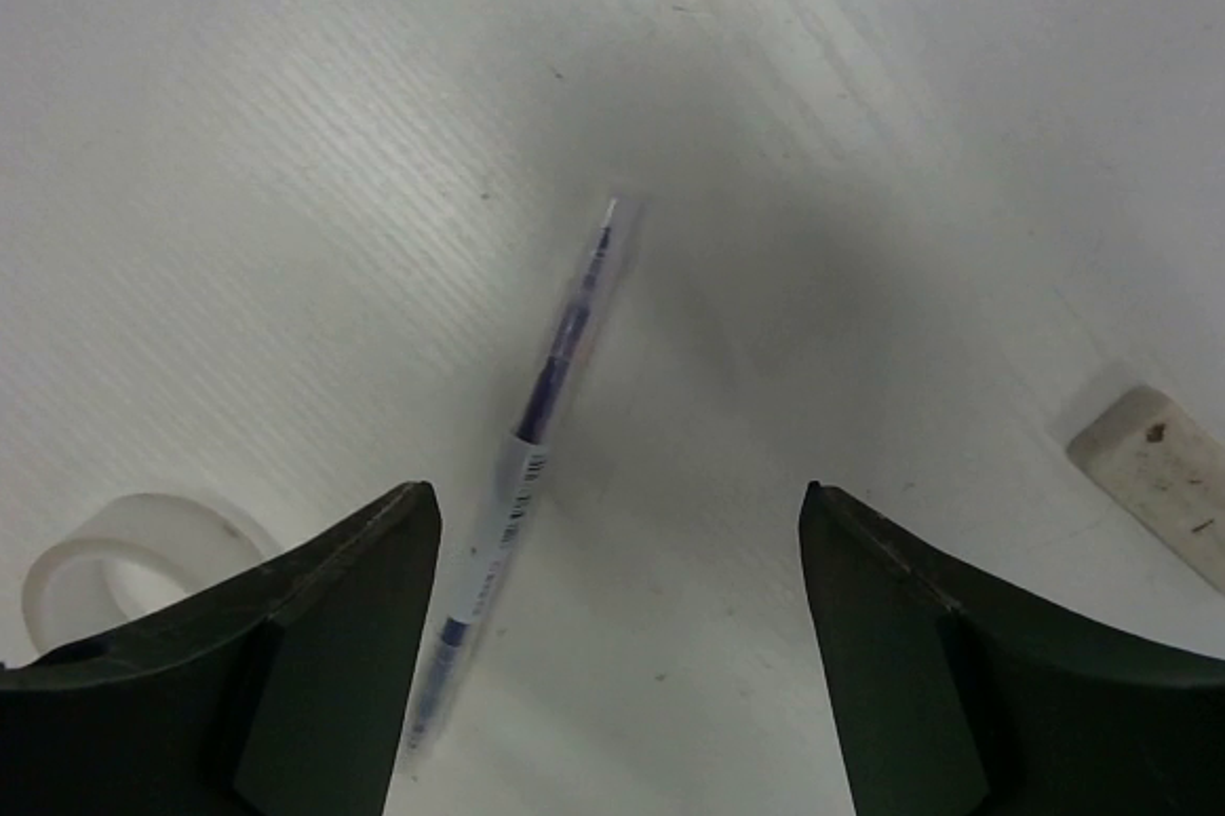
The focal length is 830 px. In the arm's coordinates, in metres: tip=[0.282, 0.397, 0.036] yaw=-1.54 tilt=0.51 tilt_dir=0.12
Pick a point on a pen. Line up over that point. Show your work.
Pen: pixel (542, 389)
Where the gripper would land: (623, 435)
Error right in the image ≈ -0.017 m
Error up in the image ≈ 0.011 m
Image right, in the arm's axes = (cos(yaw), sin(yaw)) = (cos(-1.54), sin(-1.54)) = (0.031, -1.000)
Image up, in the arm's axes = (-sin(yaw), cos(yaw)) = (1.000, 0.031)
Move = error right * image right + error up * image up = -0.017 * (0.031, -1.000) + 0.011 * (1.000, 0.031) = (0.010, 0.017) m
New position = tip + move = (0.282, 0.397) + (0.010, 0.017) = (0.292, 0.414) m
Length of the move = sqrt(0.010^2 + 0.017^2) = 0.01972 m
Lined up to begin with (within 0.02 m)? 0.01972 < 0.02, so yes
